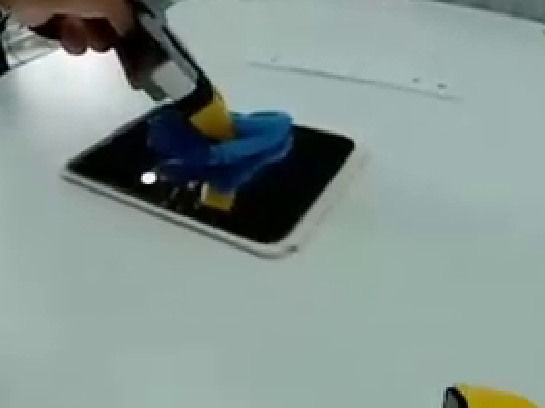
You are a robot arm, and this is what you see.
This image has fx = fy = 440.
Query: Pick the nearer of the surface at <231, 359> and the surface at <32, 71>.
Result: The surface at <231, 359> is nearer the lens.
Query: Pick the nearer of the surface at <17, 288> and the surface at <334, 129>.
Result: The surface at <17, 288> is nearer the lens.
Query: Pick the nearer of the surface at <7, 239> and the surface at <36, 125>.
Result: The surface at <7, 239> is nearer the lens.
